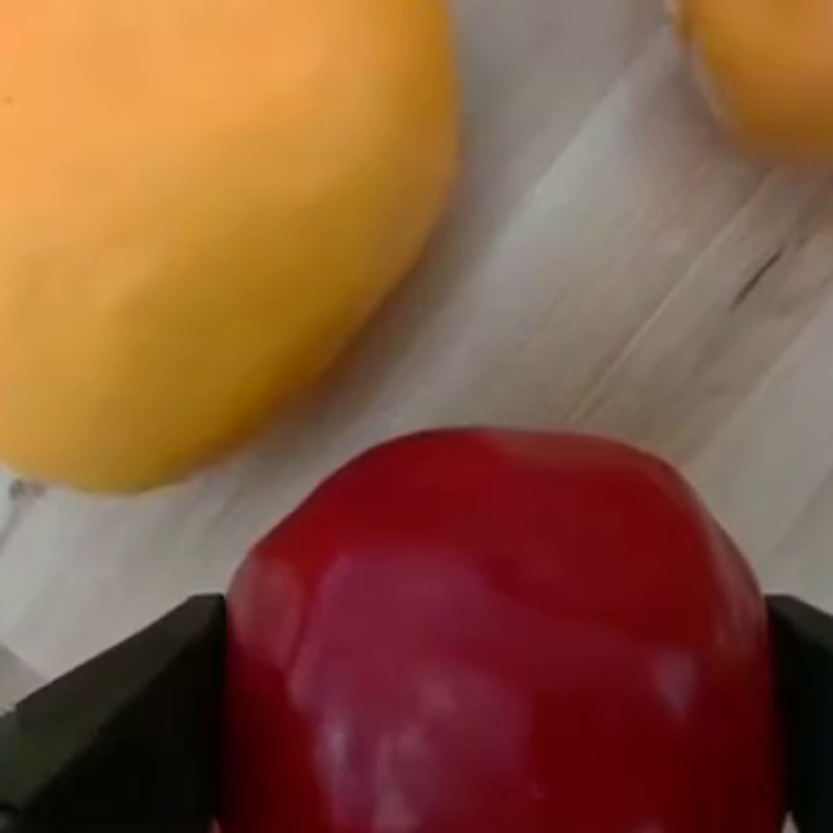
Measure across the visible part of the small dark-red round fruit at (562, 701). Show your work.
True size ≈ 5.6 cm
Edge pixels: (227, 701), (773, 701)
Size in the image = 773 − 227 = 546 px
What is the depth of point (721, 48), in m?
0.101
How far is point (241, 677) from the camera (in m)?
0.094
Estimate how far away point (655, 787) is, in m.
0.082
